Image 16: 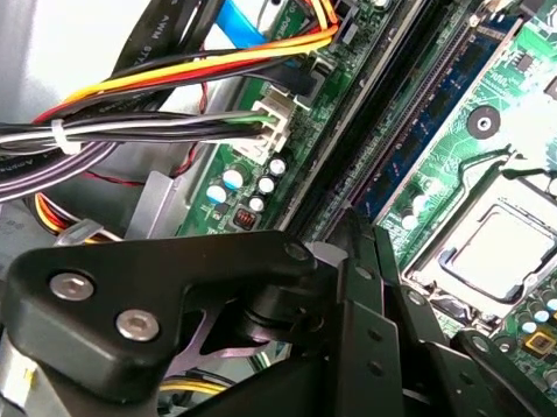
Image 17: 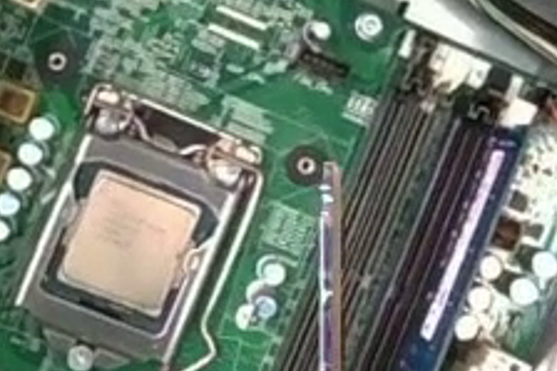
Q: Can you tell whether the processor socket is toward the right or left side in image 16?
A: Right.
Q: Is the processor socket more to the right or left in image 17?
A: Left.
